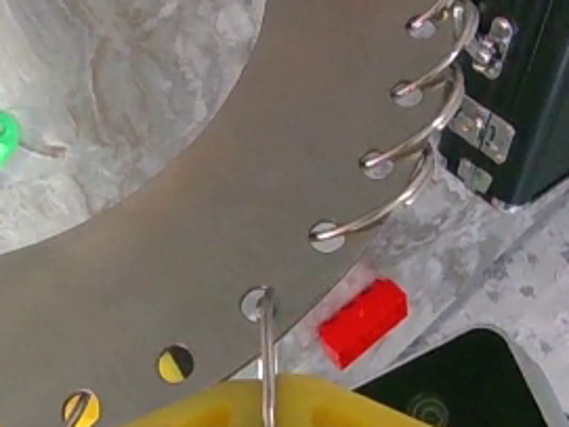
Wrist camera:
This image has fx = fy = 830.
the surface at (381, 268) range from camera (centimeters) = 58.5
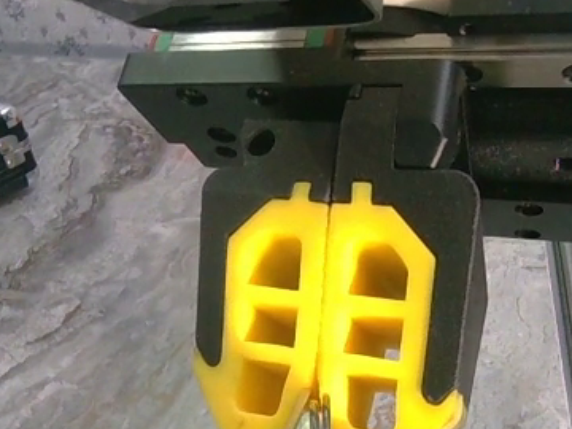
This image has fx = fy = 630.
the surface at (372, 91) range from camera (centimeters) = 11.3
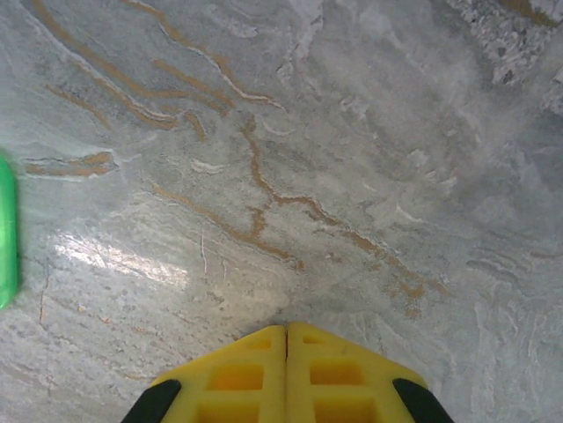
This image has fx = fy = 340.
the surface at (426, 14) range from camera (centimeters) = 8.6
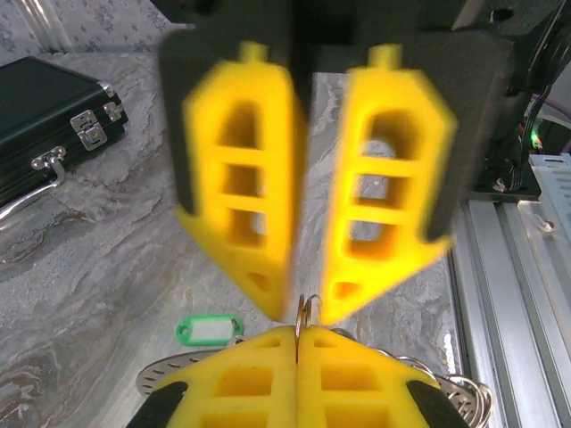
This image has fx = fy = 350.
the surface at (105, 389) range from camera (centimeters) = 23.2
